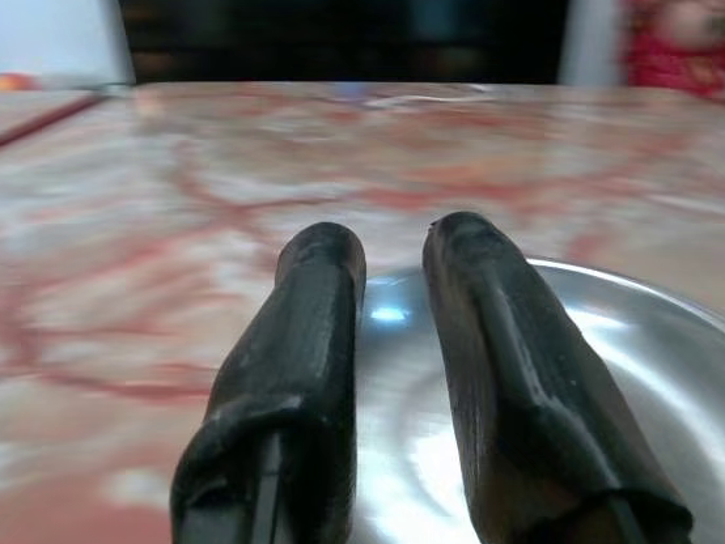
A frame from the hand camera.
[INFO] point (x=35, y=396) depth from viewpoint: 0.230 metres
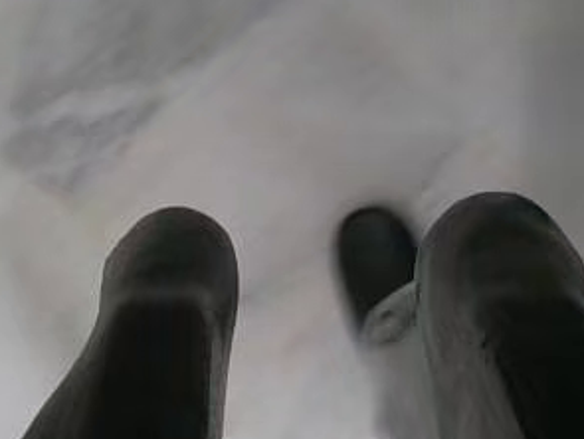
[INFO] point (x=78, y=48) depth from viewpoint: 0.623 metres
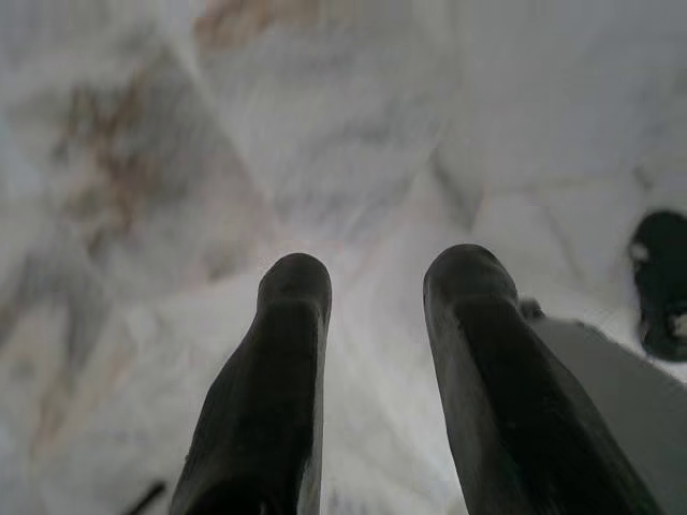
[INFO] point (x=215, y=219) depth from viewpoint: 0.659 metres
